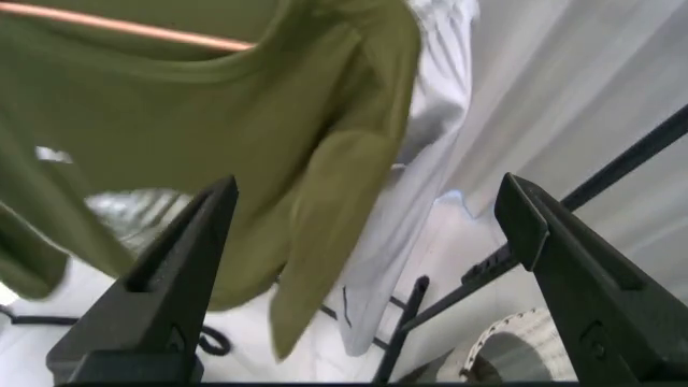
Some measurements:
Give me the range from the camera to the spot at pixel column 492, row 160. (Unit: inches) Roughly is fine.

47in.

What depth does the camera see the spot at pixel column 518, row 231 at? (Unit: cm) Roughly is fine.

12cm.

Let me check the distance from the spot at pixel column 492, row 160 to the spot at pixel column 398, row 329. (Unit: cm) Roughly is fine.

65cm.

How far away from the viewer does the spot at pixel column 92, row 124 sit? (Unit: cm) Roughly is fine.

23cm.

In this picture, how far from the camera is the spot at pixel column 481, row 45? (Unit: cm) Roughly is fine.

95cm.

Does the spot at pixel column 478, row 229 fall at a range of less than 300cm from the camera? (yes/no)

Yes.

